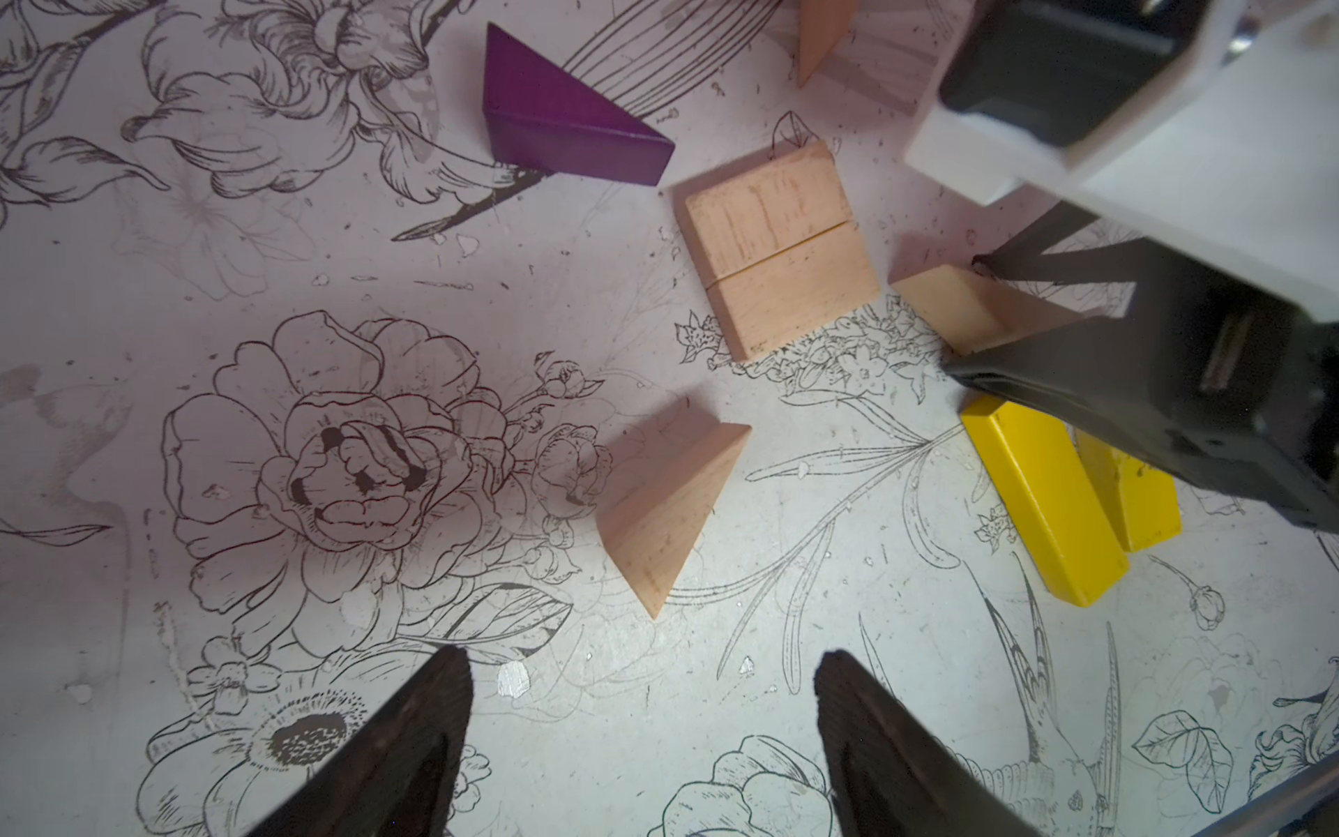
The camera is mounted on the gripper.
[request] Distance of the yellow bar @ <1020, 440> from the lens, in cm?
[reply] The distance from the camera to the yellow bar @ <1020, 440> is 19.0 centimeters.
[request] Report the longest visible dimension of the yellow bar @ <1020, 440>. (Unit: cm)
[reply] Taking its longest dimension, the yellow bar @ <1020, 440> measures about 9.3 centimeters.
